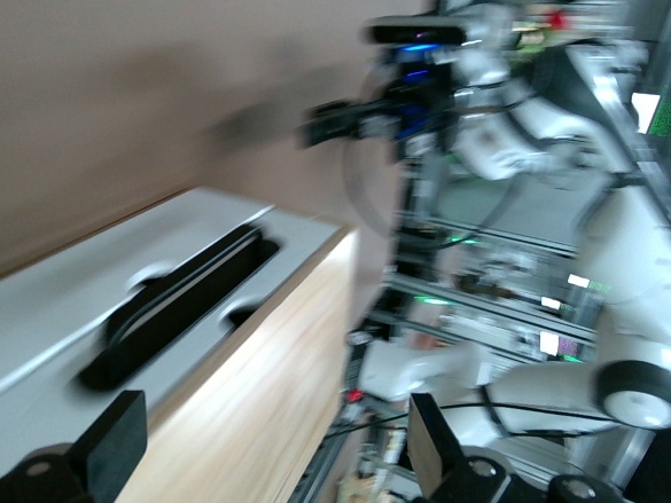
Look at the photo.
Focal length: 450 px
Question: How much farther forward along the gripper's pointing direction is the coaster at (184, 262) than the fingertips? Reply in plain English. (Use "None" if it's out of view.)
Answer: None

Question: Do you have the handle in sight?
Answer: yes

